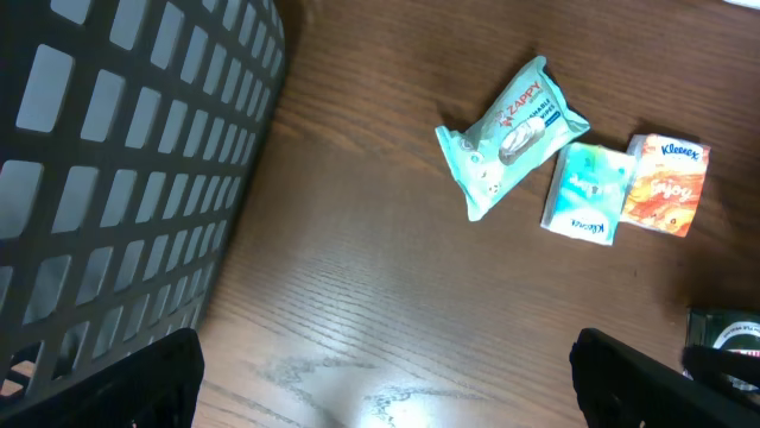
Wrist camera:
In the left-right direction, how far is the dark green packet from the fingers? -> Right by 27.2 centimeters
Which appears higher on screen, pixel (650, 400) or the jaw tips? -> The jaw tips
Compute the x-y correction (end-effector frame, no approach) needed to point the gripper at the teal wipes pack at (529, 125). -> Right by 11.2 centimeters; up by 0.4 centimeters
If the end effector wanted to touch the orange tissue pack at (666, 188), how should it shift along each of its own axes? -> Right by 22.1 centimeters; down by 4.0 centimeters; forward by 20.6 centimeters
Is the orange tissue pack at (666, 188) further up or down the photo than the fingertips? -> Up
